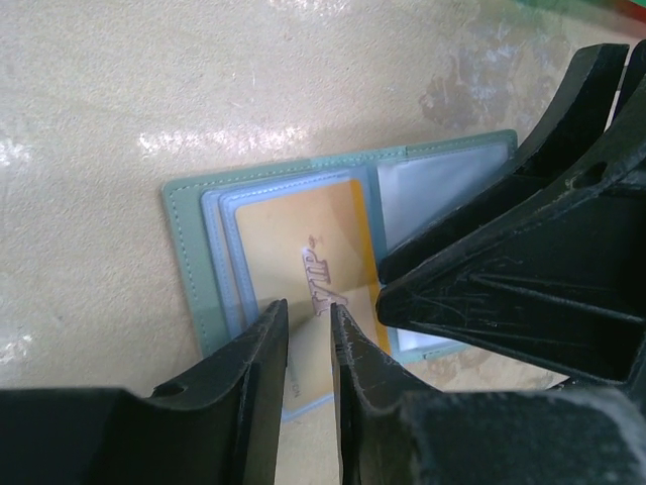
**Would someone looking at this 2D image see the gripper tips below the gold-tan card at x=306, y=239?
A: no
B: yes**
B

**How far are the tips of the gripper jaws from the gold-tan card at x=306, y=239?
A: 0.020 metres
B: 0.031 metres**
B

